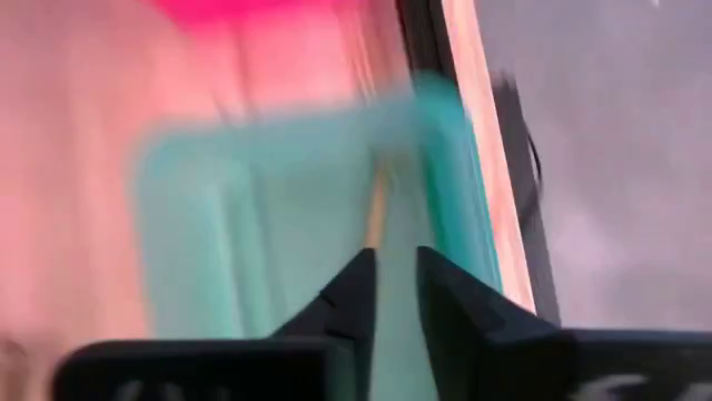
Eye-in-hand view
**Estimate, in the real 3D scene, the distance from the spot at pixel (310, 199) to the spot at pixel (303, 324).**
14.3cm

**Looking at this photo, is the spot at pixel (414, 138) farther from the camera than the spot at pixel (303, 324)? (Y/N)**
Y

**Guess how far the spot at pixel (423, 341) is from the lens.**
19.0cm

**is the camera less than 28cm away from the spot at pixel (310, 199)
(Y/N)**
Y

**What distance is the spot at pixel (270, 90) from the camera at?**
20.6cm

